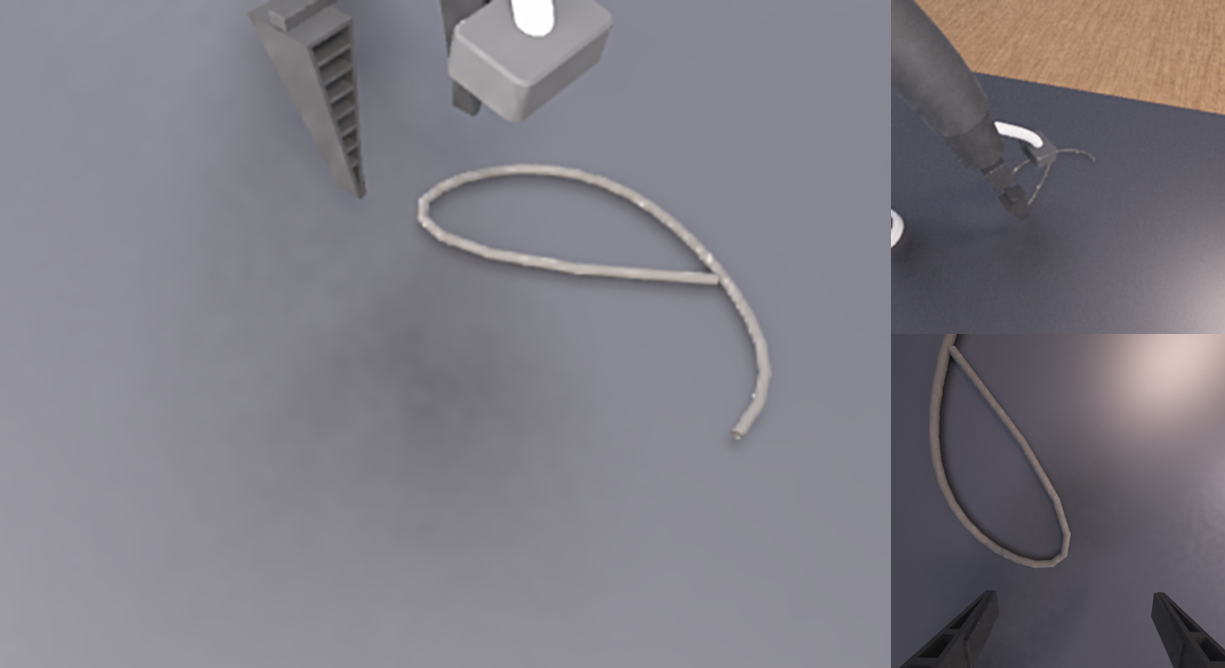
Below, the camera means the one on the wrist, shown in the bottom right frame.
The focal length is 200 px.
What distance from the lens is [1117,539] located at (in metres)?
0.154

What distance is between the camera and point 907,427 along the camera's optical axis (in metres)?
0.155

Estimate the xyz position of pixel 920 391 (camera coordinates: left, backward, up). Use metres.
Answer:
(0.095, -0.149, 0.077)

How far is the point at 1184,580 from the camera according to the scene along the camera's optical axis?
0.508 ft

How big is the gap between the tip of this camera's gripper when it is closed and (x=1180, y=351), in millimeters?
173

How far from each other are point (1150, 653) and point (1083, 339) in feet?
0.857

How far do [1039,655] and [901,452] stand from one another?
205 millimetres

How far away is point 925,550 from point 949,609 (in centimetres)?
5.6

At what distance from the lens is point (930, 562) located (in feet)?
0.572

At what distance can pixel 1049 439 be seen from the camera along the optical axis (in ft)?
0.478

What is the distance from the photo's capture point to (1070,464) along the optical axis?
147 mm

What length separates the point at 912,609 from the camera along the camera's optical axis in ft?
0.606

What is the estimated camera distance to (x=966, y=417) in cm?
14.9

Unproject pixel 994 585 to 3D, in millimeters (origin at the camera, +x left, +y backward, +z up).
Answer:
(53, -173, -72)

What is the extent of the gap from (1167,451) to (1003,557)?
154mm

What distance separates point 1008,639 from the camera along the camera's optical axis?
0.182 metres

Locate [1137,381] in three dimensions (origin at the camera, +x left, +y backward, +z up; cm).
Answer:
(-5.6, -13.2, 8.4)

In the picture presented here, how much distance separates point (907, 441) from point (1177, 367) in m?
0.201

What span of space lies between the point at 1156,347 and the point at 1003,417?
11.5 cm
